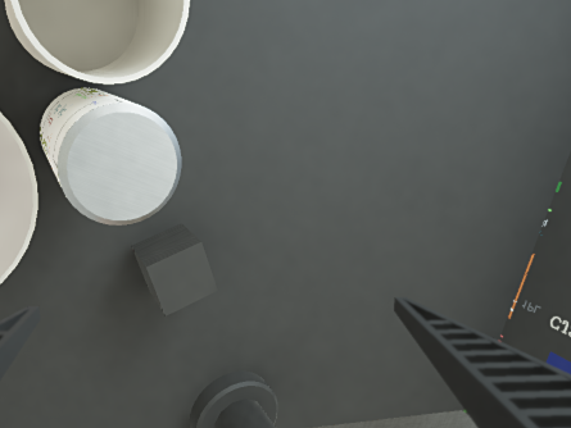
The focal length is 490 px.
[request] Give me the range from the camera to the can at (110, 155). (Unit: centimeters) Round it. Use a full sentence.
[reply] The can at (110, 155) sits 24 centimetres from the camera.
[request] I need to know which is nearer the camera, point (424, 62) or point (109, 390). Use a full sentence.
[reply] In this photo, of point (424, 62) and point (109, 390), the one closer to the camera is point (109, 390).
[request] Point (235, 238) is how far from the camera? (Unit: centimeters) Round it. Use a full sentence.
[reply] From the lens, point (235, 238) is about 44 centimetres away.
